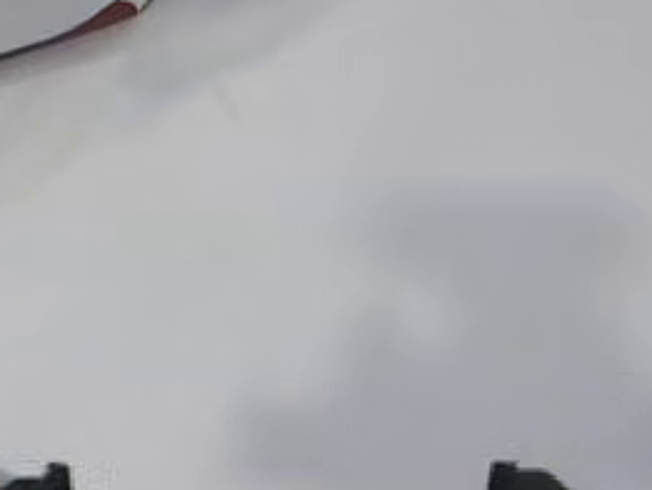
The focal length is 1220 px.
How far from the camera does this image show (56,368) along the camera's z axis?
1.561 ft

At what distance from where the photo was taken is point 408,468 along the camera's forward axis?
1.507 ft

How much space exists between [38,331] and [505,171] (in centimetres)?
21.5

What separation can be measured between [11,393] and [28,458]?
1.15 inches

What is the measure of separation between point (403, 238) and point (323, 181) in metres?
0.045

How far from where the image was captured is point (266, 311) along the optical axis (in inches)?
19.59

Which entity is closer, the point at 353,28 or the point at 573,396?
the point at 573,396

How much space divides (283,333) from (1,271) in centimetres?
12.0

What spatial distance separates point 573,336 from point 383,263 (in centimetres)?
8.3

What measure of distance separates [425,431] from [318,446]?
42mm

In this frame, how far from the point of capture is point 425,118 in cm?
56.2

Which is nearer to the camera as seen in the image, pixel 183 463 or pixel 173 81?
pixel 183 463

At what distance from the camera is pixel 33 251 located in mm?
508

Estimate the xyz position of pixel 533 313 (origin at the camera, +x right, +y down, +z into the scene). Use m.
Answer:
(0.085, 0.028, 0.504)

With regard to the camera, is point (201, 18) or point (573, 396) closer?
point (573, 396)

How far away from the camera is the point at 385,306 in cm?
50.2

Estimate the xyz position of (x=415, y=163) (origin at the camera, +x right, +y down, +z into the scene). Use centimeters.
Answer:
(4.0, -3.6, 54.6)

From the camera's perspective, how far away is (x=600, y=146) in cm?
55.8

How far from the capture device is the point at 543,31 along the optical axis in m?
0.598

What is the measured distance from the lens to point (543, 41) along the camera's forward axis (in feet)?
1.949

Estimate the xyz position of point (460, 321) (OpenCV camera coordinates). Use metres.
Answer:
(0.055, 0.031, 0.500)
